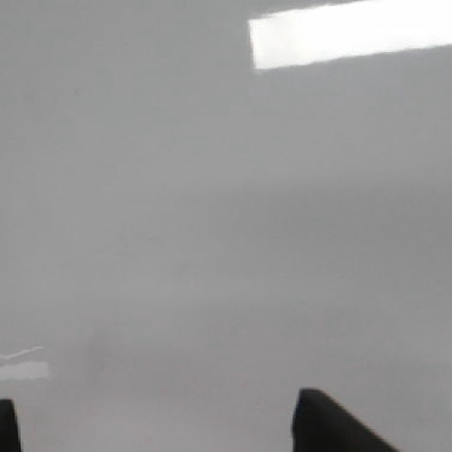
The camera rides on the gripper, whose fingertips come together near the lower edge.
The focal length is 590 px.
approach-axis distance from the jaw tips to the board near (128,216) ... 0.18 m.
